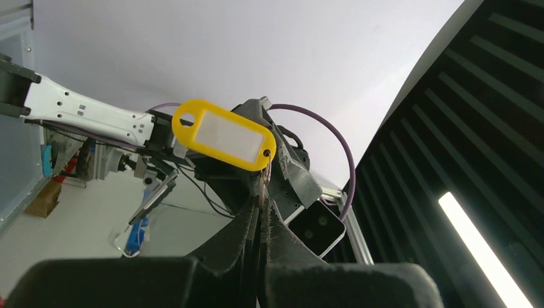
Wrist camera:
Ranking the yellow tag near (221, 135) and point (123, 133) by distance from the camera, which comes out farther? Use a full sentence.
Between the yellow tag near (221, 135) and point (123, 133), the greater distance from the camera belongs to point (123, 133).
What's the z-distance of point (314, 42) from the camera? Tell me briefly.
The range from the camera to point (314, 42) is 0.668 m.
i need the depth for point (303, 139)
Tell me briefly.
The depth of point (303, 139) is 0.833 m.
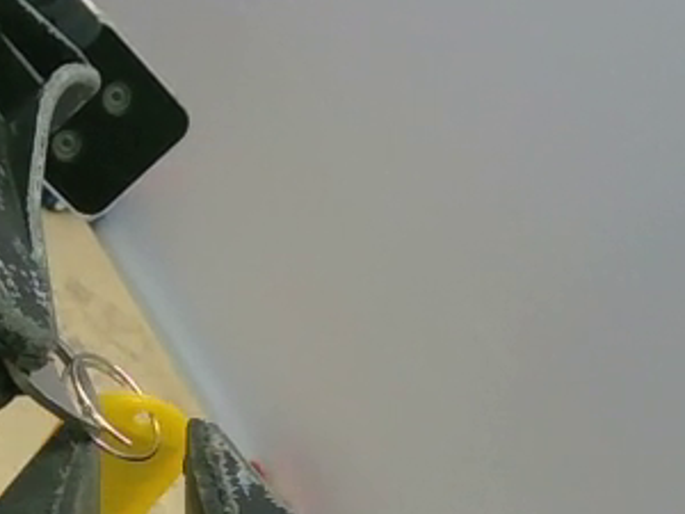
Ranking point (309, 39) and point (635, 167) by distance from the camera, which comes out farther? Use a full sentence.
Between point (309, 39) and point (635, 167), the greater distance from the camera belongs to point (309, 39).
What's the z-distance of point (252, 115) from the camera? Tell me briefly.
The range from the camera to point (252, 115) is 0.847 m.
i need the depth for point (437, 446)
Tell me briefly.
The depth of point (437, 446) is 0.753 m.
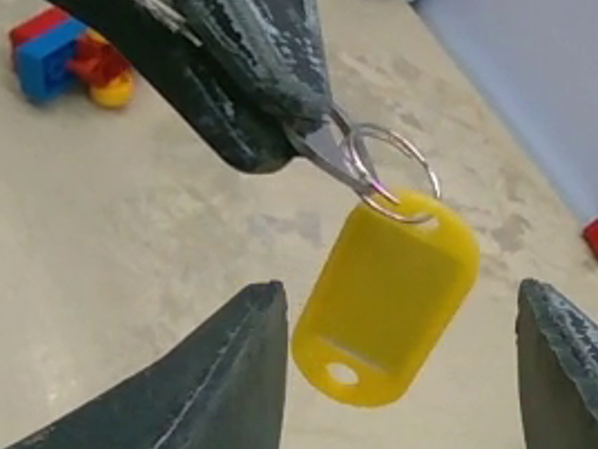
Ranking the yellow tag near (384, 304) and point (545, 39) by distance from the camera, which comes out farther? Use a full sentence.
Between the yellow tag near (384, 304) and point (545, 39), the greater distance from the camera belongs to point (545, 39).
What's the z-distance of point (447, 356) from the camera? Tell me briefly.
The range from the camera to point (447, 356) is 0.640 m.
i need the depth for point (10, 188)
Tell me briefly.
The depth of point (10, 188) is 0.596 m.
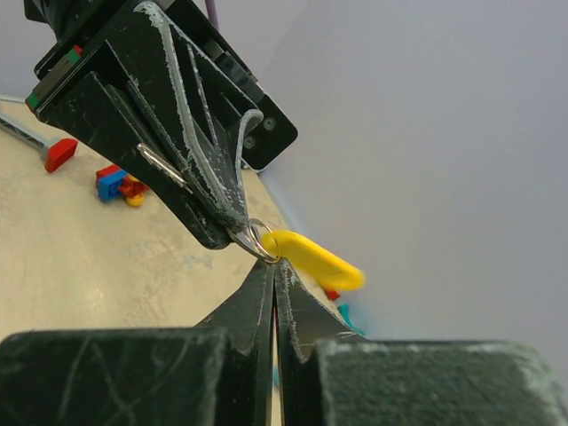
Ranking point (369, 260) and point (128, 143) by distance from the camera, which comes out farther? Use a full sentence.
Between point (369, 260) and point (128, 143), the greater distance from the camera belongs to point (369, 260).
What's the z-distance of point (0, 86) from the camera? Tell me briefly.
The range from the camera to point (0, 86) is 0.656 m.
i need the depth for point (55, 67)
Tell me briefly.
The depth of point (55, 67) is 0.142 m.
